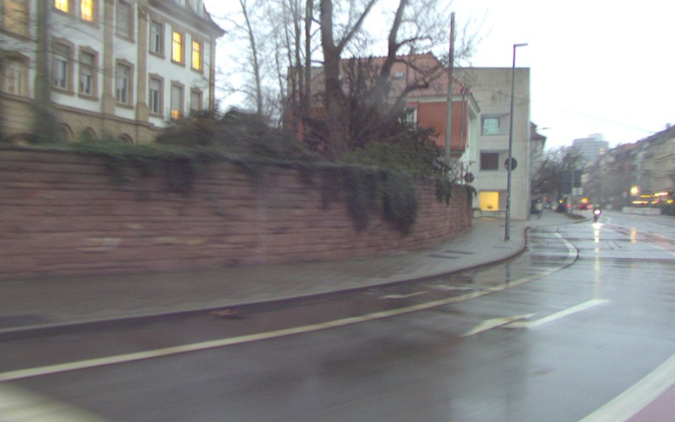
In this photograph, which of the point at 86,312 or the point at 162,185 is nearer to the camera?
the point at 86,312

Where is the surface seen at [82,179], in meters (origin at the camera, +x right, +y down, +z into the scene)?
(-4.85, -0.58, 11.48)

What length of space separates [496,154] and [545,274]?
5108 cm

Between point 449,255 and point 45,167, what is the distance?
469 inches

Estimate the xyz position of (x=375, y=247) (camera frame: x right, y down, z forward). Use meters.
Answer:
(1.07, 1.00, 18.35)

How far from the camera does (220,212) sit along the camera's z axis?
1358cm

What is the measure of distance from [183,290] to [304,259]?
17.9ft

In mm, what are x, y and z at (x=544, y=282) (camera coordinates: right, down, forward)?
(4361, 1459, 14032)

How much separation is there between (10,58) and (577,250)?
19895 millimetres

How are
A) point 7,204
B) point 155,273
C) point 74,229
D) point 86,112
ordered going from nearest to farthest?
point 7,204, point 74,229, point 155,273, point 86,112

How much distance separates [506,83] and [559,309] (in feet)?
175

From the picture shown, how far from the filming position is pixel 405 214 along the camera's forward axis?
63.0ft

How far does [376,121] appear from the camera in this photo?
86.5 ft

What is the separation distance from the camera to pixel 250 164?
45.9ft

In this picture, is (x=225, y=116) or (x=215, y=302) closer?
(x=215, y=302)

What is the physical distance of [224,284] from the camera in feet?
36.9

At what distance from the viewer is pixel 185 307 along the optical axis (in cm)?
897

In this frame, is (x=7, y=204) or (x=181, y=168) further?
(x=181, y=168)

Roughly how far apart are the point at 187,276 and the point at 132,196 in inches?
74.9

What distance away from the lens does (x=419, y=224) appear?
839 inches

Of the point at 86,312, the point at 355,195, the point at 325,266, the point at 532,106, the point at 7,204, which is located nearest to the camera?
the point at 86,312

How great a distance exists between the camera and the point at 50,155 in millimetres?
11080

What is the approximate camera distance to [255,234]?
1431 cm
